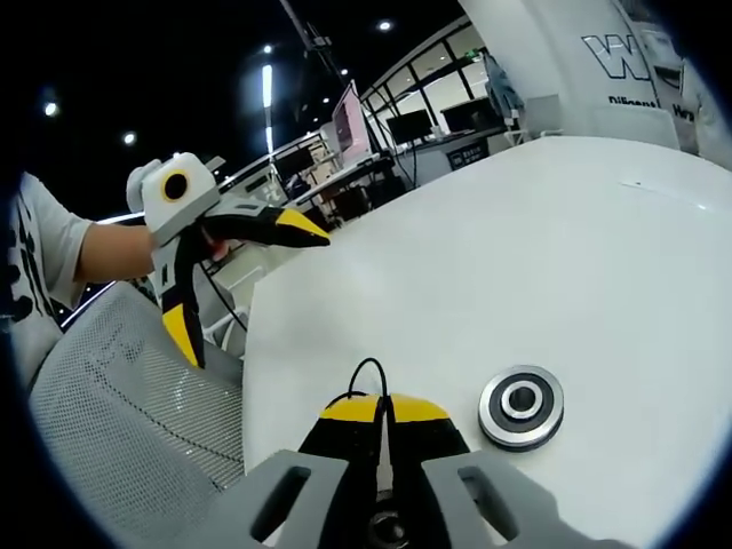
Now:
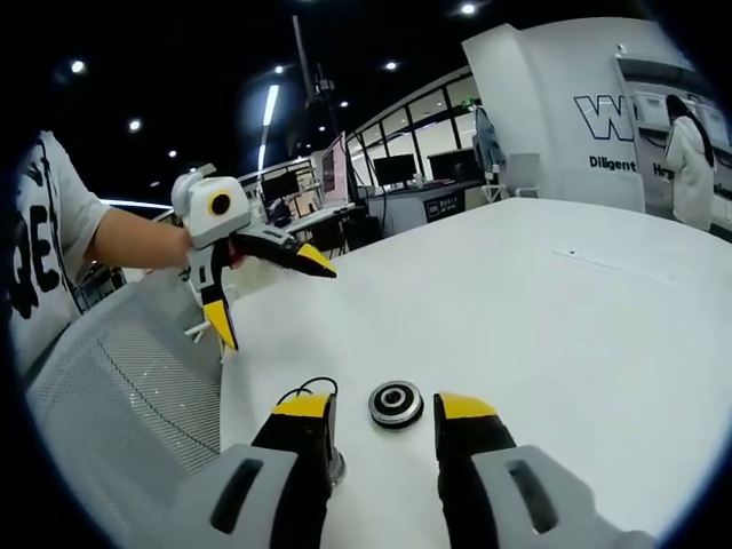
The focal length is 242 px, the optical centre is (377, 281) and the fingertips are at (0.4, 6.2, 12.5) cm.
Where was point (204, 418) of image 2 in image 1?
[224, 428]
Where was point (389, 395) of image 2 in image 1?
[515, 392]
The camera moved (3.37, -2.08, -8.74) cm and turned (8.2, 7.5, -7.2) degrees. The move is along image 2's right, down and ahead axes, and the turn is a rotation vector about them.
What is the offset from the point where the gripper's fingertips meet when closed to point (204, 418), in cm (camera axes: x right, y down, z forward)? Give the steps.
Same point in image 1: (224, 428)
Lens distortion: too large to triangulate
Depth by eye ≈ 19.2 cm
Right of the camera ≈ -20.0 cm
Down from the camera ≈ 15.8 cm
From the fingertips = (right, down, depth) − fingertips = (-20.0, 15.8, 19.2) − (0.4, 6.2, 12.5) = (-20.4, 9.6, 6.7) cm
If I closed now, would that point be between the fingertips? no
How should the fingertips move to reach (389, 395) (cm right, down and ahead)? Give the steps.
Same point in image 1: (515, 392)
Lens distortion: too large to triangulate
Depth by eye ≈ 17.5 cm
Right of the camera ≈ 1.0 cm
Down from the camera ≈ 8.9 cm
From the fingertips = (right, down, depth) − fingertips = (1.0, 8.9, 17.5) − (0.4, 6.2, 12.5) = (0.6, 2.7, 5.0) cm
If I closed now, would that point be between the fingertips? no
